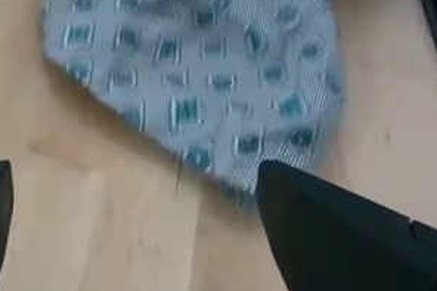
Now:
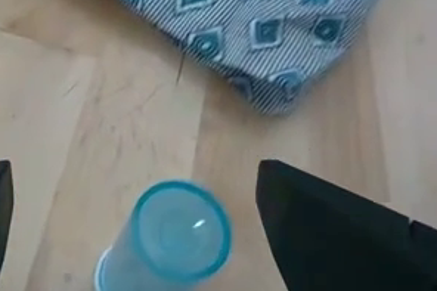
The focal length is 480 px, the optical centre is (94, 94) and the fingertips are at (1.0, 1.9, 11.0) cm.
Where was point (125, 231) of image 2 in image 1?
out of view
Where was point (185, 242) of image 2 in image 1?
out of view
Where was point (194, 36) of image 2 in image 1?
[188, 150]
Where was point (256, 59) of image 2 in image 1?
[241, 168]
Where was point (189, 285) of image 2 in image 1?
out of view
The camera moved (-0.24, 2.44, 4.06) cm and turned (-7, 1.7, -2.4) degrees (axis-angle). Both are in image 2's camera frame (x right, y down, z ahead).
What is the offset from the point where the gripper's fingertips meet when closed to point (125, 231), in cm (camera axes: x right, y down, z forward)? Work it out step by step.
Same point in image 1: out of view, so can't triangulate
Depth ≈ 11.6 cm
Right of the camera = (x − centre x) × depth / focal length = (125 − 94) × 11.6 / 480 = 0.7 cm
Down from the camera = (y − centre y) × depth / focal length = (231 − 94) × 11.6 / 480 = 3.3 cm
From the fingertips = (right, down, depth) − fingertips = (0.7, 3.3, 11.6) − (1.0, 1.9, 11.0) = (-0.3, 1.4, 0.6) cm
Between the fingers? maybe
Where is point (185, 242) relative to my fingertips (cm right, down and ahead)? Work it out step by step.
Same point in image 1: out of view, so can't triangulate
Depth ≈ 10.2 cm
Right of the camera = (x − centre x) × depth / focal length = (185 − 94) × 10.2 / 480 = 1.9 cm
Down from the camera = (y − centre y) × depth / focal length = (242 − 94) × 10.2 / 480 = 3.1 cm
From the fingertips = (right, down, depth) − fingertips = (1.9, 3.1, 10.2) − (1.0, 1.9, 11.0) = (0.9, 1.2, -0.8) cm
Between the fingers? yes
